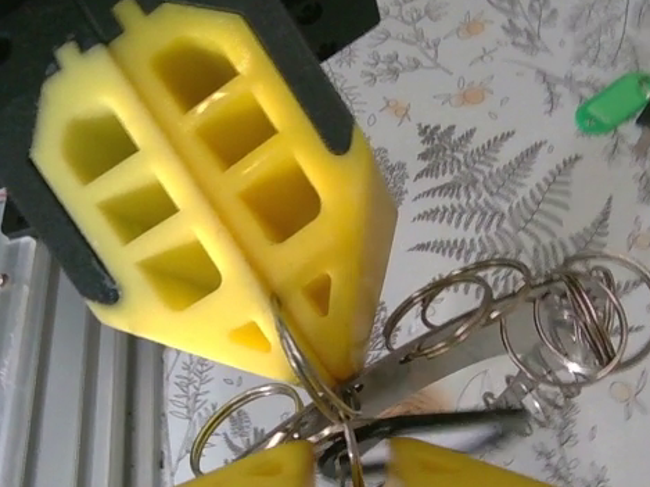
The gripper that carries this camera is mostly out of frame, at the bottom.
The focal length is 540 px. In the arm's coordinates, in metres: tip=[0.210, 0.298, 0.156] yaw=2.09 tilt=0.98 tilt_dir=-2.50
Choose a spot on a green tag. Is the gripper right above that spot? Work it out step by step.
Green tag: at (625, 96)
Going straight down, the gripper lands at: (351, 465)
Error right in the image: about 0.128 m
Error up in the image: about 0.198 m
Image right, in the arm's axes = (cos(yaw), sin(yaw)) = (cos(2.09), sin(2.09)) = (-0.496, 0.868)
Image up, in the arm's axes = (-sin(yaw), cos(yaw)) = (-0.868, -0.496)
Move = error right * image right + error up * image up = 0.128 * (-0.496, 0.868) + 0.198 * (-0.868, -0.496) = (-0.235, 0.013) m
New position = tip + move = (0.210, 0.298) + (-0.235, 0.013) = (-0.025, 0.311) m
Distance to move = sqrt((-0.235)^2 + 0.013^2) = 0.235 m
Lined up (within 0.02 m)? 0.235 >= 0.02, so no
